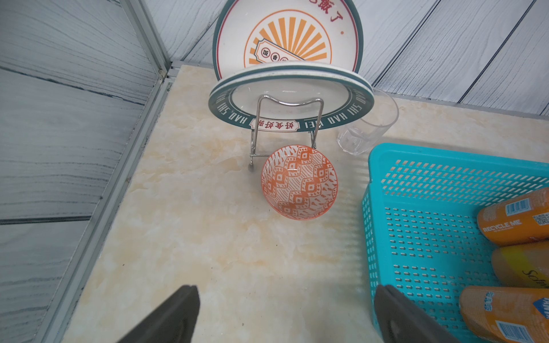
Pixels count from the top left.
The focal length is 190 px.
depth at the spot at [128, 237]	28.1 cm
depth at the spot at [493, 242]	31.9 cm
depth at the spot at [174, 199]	30.9 cm
